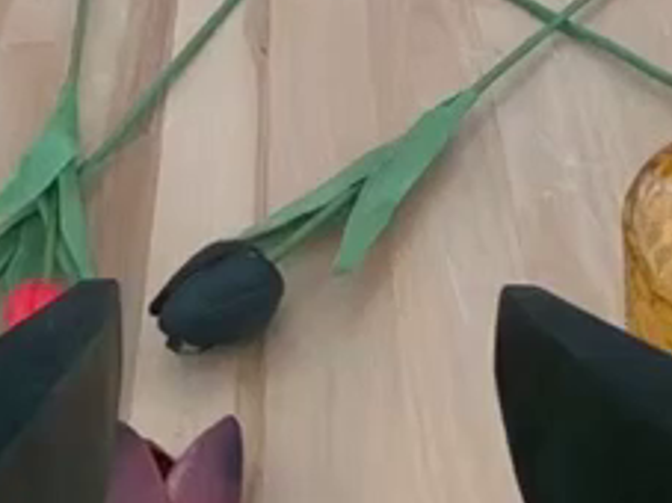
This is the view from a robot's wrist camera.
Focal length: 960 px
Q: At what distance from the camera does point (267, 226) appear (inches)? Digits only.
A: 14.3
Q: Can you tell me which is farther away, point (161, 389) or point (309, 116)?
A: point (309, 116)
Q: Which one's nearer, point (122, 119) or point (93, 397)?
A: point (93, 397)
